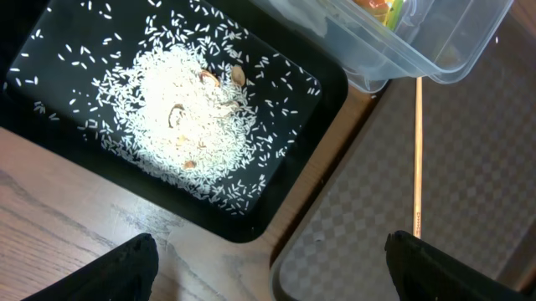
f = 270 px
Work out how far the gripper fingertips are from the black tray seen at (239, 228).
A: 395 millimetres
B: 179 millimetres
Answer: B
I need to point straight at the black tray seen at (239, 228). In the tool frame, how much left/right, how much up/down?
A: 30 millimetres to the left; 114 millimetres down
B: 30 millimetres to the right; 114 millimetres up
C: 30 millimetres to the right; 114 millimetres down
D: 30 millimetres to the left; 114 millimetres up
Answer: A
